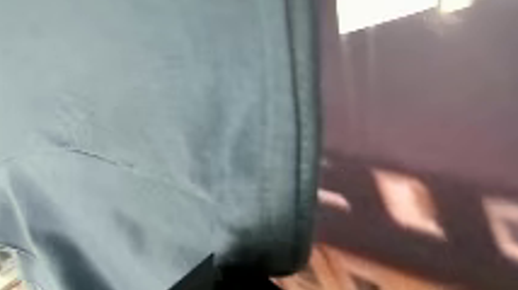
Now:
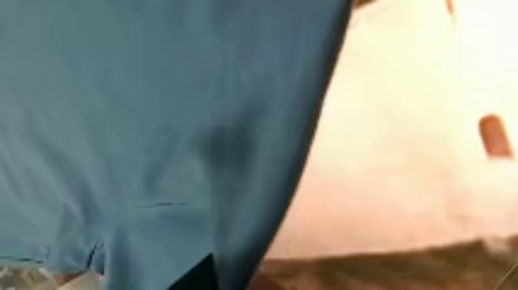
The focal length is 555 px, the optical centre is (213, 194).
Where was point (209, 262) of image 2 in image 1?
on the gripper
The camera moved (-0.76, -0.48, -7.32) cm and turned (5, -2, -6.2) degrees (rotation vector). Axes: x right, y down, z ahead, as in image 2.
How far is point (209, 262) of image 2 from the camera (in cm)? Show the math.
Match in image 1: it moves with the camera, so can't triangulate
Depth ≈ 15.6 cm
